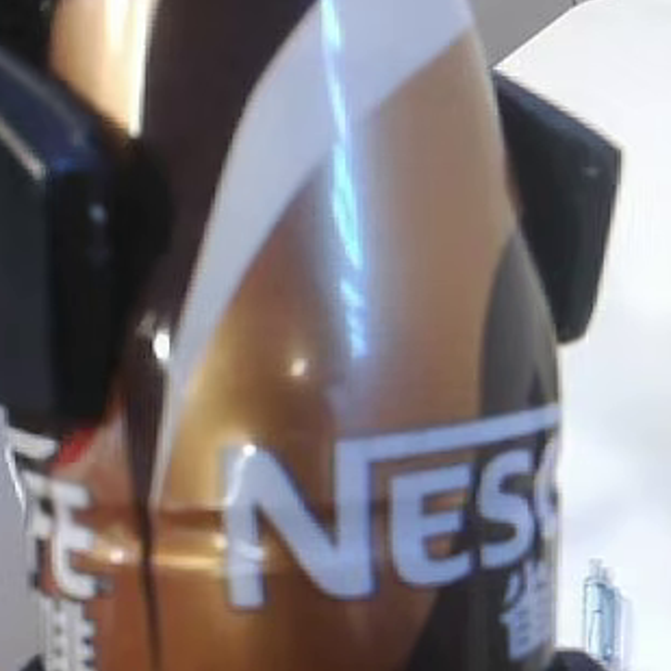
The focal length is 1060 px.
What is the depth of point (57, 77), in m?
0.089
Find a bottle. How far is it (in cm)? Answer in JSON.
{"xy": [294, 550], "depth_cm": 8.6}
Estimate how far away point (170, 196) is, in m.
0.084
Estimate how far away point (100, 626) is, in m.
0.090
